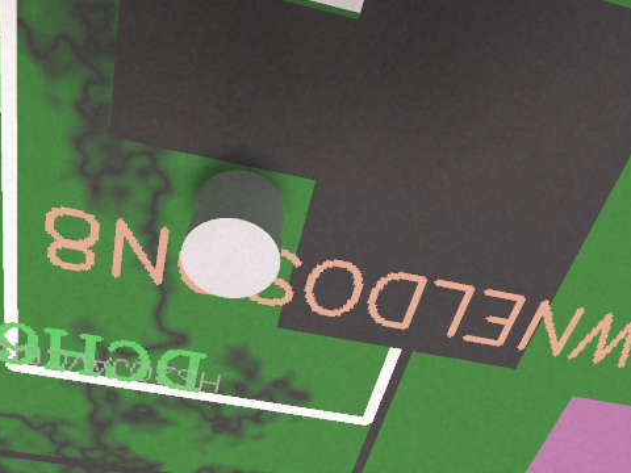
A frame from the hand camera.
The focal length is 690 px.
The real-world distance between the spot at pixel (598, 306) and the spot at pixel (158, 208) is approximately 122 mm.
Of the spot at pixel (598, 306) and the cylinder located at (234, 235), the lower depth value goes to the cylinder located at (234, 235).
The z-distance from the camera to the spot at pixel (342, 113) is 158 mm.
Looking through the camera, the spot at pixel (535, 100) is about 156 mm away.
